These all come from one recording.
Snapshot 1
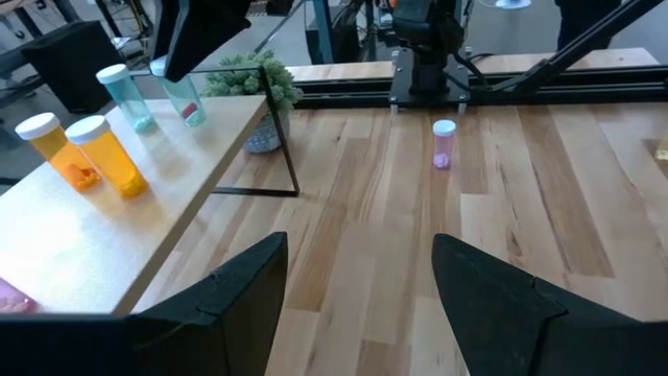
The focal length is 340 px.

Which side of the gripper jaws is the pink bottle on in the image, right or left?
right
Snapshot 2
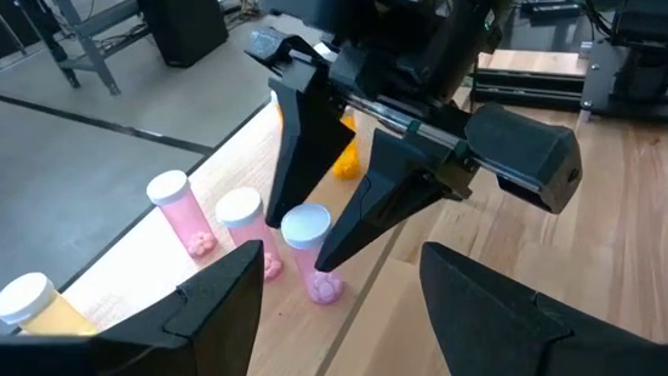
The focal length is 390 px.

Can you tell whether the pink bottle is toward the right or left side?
left
